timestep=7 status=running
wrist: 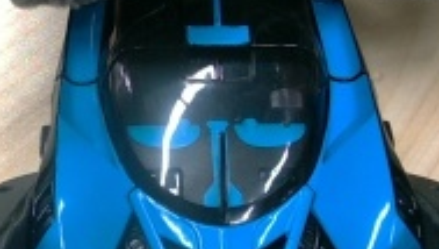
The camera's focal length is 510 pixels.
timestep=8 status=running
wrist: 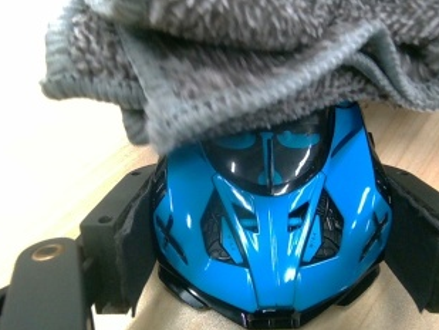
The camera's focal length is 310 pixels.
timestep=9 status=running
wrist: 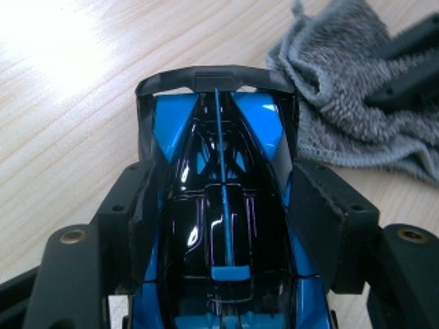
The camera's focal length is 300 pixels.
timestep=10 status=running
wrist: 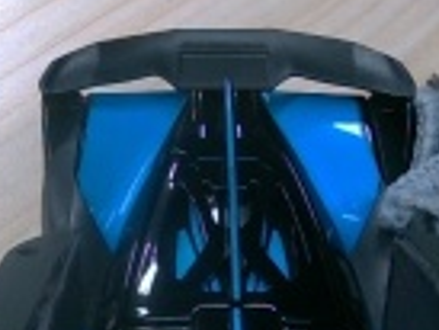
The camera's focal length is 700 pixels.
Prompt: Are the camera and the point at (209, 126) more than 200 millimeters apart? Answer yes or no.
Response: no

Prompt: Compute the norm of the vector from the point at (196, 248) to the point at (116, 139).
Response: around 26 millimeters

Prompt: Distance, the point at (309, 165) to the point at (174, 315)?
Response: around 34 millimeters

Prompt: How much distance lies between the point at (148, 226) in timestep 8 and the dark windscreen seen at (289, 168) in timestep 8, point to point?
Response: around 39 millimeters

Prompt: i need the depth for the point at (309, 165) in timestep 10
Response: around 111 millimeters

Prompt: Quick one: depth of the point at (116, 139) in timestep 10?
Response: around 114 millimeters

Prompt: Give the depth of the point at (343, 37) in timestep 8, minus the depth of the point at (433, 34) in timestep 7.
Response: -84 millimeters

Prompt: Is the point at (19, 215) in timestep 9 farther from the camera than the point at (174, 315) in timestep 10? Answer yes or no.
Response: yes

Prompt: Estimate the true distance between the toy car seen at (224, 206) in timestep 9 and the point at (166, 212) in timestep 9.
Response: around 18 millimeters

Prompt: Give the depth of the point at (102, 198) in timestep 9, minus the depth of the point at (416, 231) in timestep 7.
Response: 54 millimeters

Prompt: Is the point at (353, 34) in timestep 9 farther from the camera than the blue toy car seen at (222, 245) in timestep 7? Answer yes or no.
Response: yes

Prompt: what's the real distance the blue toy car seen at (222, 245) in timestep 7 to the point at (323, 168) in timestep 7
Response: around 22 millimeters

